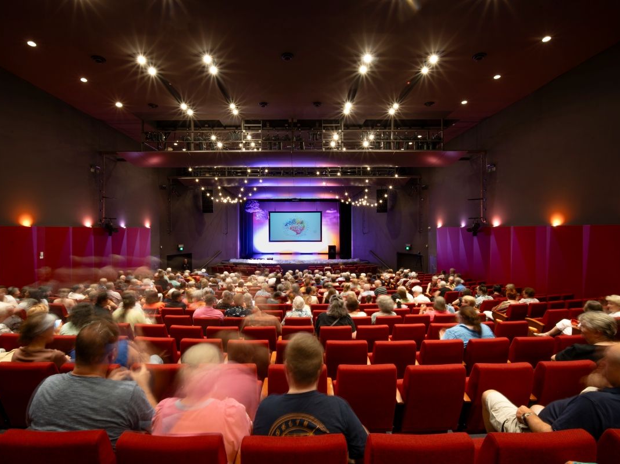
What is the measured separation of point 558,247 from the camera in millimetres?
9463

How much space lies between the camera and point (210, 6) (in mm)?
5954

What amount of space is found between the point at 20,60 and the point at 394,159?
478 inches

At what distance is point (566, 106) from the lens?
29.9 feet

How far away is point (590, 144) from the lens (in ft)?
27.8

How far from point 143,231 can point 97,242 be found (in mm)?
2825

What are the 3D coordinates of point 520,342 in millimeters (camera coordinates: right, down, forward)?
(2227, 1177, 3438)

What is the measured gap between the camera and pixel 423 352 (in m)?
3.35

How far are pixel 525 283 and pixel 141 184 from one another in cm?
1689

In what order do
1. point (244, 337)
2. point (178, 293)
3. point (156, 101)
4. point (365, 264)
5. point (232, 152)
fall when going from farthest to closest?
1. point (365, 264)
2. point (232, 152)
3. point (156, 101)
4. point (178, 293)
5. point (244, 337)

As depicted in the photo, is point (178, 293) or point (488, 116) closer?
point (178, 293)

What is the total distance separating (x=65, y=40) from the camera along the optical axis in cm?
689

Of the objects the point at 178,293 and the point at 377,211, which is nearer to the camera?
the point at 178,293

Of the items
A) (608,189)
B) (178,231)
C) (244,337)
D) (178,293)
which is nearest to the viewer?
(244,337)

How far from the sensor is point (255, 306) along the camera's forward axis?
5964mm

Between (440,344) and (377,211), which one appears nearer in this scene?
(440,344)

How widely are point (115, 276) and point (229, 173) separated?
8.49m

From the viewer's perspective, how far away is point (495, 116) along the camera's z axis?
1230 centimetres

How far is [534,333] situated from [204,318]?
17.9ft

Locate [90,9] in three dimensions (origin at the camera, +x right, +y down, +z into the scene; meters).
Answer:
(-4.25, -4.31, 5.90)

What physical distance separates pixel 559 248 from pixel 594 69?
4730 mm

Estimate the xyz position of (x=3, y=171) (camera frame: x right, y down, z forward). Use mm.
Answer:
(-8375, -1643, 8221)

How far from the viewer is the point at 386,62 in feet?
26.9
